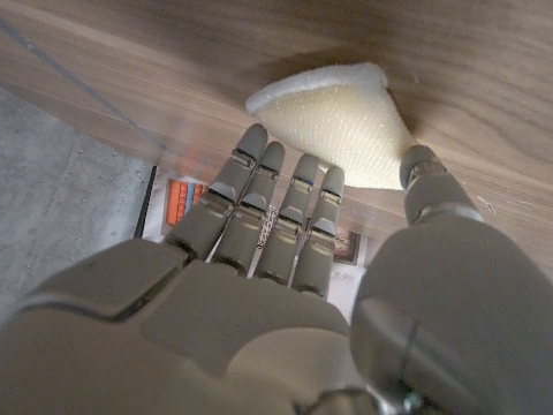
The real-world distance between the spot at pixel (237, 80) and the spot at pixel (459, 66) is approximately 10.8 cm.
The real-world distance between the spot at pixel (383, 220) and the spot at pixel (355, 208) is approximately 5.6 cm.
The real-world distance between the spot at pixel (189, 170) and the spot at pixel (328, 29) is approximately 48.6 cm.
